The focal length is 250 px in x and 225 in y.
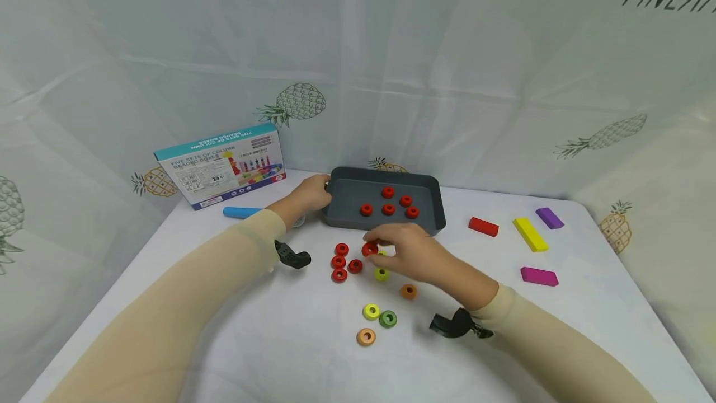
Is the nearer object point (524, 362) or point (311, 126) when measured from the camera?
point (524, 362)

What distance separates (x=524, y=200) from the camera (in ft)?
2.119

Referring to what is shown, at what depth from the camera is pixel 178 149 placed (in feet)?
1.532

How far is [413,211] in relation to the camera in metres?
0.586

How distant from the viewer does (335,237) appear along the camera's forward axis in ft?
1.806

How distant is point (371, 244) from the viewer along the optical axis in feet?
1.425

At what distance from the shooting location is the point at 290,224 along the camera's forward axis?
43.1 cm

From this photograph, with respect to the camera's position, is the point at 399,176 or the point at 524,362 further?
the point at 399,176

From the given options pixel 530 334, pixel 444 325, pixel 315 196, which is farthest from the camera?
pixel 315 196

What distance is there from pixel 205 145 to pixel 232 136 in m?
0.052

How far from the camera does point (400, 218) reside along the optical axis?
0.598 metres

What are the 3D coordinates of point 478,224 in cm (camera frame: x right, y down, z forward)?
(27.9, 6.0, 58.9)

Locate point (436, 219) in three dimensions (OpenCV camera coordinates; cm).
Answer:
(18.5, 4.7, 59.6)

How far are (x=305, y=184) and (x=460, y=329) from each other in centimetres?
36.4

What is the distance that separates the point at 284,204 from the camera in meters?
0.431

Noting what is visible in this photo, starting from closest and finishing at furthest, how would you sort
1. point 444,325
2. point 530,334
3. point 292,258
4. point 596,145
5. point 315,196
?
point 530,334 < point 444,325 < point 292,258 < point 315,196 < point 596,145

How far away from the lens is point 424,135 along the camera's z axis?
53.0 centimetres

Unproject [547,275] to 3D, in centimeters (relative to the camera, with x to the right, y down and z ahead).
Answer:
(38.0, 16.3, 50.9)

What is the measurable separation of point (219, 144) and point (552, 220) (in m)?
0.761

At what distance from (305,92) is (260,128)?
12.8cm

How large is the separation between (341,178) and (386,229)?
0.299 metres

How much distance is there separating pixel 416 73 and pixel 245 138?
347 millimetres

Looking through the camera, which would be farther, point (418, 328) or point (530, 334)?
point (418, 328)
